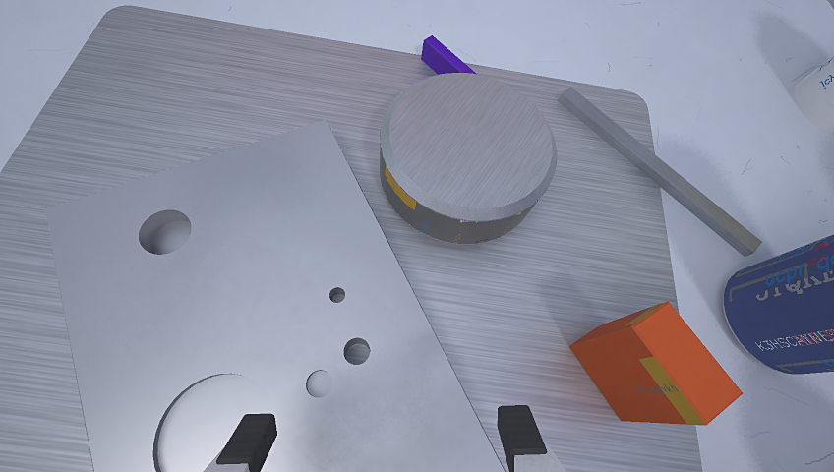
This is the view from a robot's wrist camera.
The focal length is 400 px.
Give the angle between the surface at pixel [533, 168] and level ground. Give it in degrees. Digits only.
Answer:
0
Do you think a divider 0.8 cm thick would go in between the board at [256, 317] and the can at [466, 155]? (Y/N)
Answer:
Y
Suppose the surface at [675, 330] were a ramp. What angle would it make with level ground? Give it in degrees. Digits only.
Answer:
0
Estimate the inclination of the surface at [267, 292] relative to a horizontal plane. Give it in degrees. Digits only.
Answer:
0
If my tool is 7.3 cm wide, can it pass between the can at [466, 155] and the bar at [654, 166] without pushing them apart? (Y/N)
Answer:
N
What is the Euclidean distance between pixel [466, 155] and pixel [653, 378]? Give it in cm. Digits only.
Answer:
11.3
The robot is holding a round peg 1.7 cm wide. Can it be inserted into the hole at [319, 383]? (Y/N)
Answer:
N
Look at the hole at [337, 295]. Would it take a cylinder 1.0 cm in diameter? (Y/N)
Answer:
N
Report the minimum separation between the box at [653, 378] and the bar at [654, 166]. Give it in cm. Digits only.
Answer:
9.3
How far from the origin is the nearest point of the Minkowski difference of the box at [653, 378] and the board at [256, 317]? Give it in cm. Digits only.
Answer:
5.6
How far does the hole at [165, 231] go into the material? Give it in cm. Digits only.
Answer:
1.1
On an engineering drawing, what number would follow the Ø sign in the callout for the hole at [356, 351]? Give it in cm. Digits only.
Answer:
1.1
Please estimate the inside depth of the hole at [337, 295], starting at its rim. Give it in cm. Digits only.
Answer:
1.1
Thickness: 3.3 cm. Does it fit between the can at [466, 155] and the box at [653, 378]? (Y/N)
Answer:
Y
